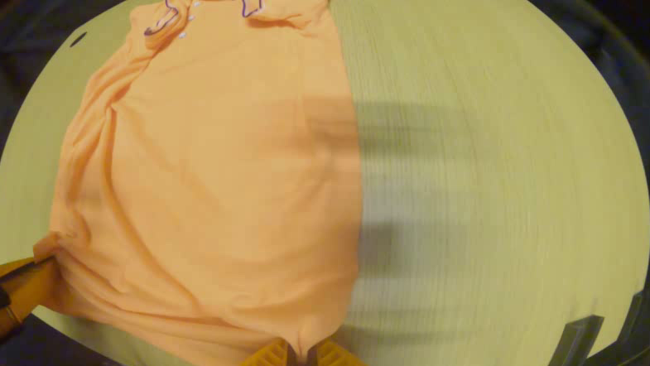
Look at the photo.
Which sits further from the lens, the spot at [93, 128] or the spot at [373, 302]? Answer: The spot at [93, 128]
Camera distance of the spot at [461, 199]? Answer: 0.151 m
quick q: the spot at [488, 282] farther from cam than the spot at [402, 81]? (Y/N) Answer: N
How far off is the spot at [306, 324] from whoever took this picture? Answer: 0.127 m
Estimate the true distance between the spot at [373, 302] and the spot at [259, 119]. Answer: 0.149 m
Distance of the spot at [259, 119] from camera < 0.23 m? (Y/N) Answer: Y
